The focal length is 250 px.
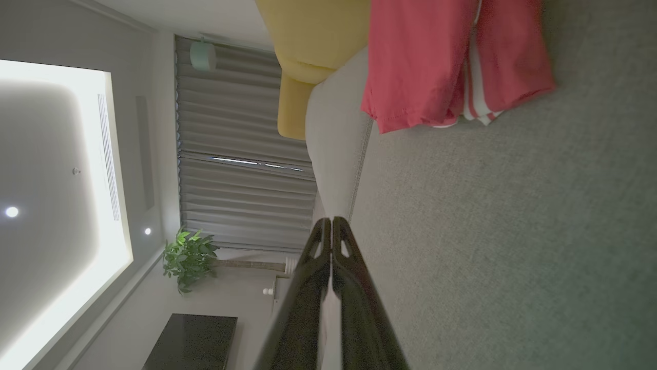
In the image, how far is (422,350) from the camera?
19.0cm

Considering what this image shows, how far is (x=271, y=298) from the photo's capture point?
3.299 metres

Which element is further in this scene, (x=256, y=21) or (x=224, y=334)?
(x=224, y=334)

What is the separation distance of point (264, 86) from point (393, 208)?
3.580 metres

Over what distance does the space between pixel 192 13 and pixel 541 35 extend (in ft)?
8.515

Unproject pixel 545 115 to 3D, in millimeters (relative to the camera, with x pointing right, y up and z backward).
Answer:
(106, 44, -120)

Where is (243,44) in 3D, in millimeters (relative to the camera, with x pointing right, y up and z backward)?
(-1030, 1927, -2999)

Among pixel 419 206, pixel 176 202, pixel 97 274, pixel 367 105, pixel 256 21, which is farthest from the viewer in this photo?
pixel 176 202

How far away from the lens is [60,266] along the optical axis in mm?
2076

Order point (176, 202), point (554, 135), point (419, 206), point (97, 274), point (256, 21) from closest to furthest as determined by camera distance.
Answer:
point (554, 135) → point (419, 206) → point (256, 21) → point (97, 274) → point (176, 202)

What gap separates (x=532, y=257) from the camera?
12.0 centimetres

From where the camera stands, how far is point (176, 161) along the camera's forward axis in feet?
11.574

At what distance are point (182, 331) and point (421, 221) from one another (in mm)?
3134

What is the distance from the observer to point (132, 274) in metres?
3.228

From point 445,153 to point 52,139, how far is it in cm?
282.0

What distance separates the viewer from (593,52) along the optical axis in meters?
0.102

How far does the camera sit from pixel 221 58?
3.159m

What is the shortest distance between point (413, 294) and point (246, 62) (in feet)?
12.230

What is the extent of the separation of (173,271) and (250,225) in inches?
50.42

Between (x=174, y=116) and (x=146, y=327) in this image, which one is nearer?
(x=146, y=327)

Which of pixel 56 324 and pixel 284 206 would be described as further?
pixel 284 206

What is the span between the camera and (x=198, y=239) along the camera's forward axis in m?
3.393

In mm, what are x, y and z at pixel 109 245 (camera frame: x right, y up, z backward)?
(-2384, -436, -2682)
